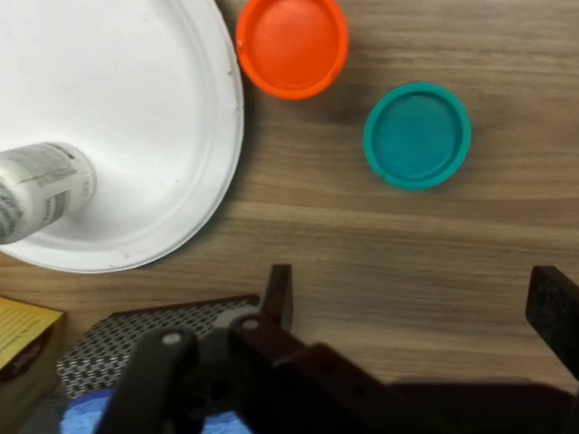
[request] What's the z-distance of pixel (131, 326) from the camera in metres?
[reply] 0.294
[request] Compare the depth of the plate at (146, 90) and the teal-lidded tub at (416, 136). Which is farther?
[reply] plate
[request] distance camera the orange-lidded tub at (291, 49)
(Unit: metres)
[reply] 0.205
[request] Calculate the distance from the teal-lidded tub at (416, 136) to the orange-lidded tub at (291, 49). (Unit: metres)
[reply] 0.072
[request] Need depth of pixel (107, 134) from the camera. (Unit: metres)
[reply] 0.286
[request] Estimate the camera's range to pixel (578, 45). (Unit: metres)
[reply] 0.230
[request] How far is pixel (476, 229) from where the picture was taken in metres?
[reply] 0.272
[request] Taking depth into account, what's the distance between the plate at (146, 90) and pixel (107, 134) in metres?
[reply] 0.039
